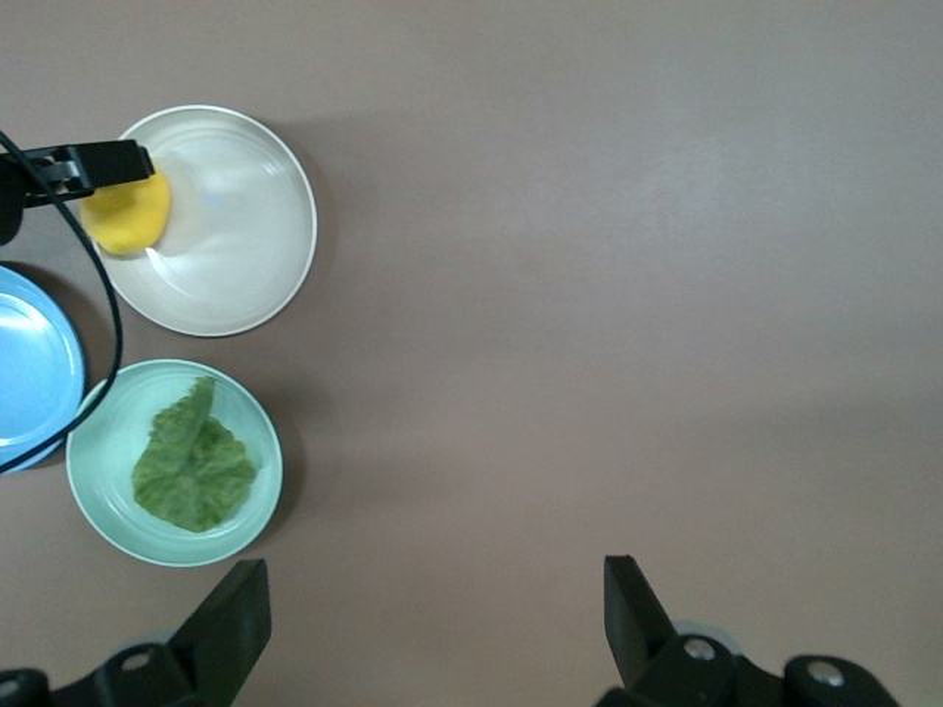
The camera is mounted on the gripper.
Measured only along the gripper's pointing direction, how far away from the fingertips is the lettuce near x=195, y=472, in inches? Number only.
14.1
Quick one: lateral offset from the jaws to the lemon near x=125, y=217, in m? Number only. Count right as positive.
-0.263
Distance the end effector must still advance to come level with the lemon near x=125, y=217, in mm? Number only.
304
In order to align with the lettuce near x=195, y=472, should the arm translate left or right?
left
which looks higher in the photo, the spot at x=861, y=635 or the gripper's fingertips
the gripper's fingertips
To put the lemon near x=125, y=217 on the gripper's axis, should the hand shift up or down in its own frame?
up
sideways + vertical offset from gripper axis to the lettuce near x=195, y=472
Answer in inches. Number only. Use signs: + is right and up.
(-9.7, -3.5)
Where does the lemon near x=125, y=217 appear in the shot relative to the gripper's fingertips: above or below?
above
